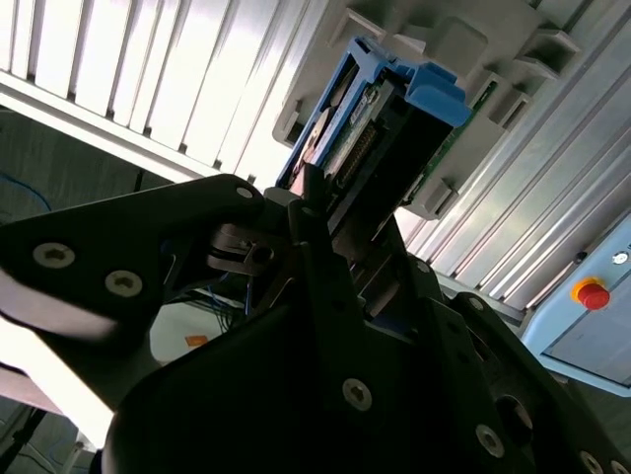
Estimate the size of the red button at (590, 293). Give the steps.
Real size ≈ 3.0 cm
Opposite edges: (583, 286), (603, 306)
Size in the image = √((603 − 583)² + (306 − 286)²) = 28 px
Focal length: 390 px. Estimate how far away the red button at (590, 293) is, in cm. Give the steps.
Depth = focal length × real size / size in the image = 390 × 3.0 / 28 = 41.8 cm
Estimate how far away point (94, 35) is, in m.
0.362
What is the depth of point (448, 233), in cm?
46.0
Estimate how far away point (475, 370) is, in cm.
8.3
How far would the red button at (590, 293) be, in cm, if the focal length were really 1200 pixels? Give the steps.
Depth = focal length × real size / size in the image = 1200 × 3.0 / 28 = 128.6 cm
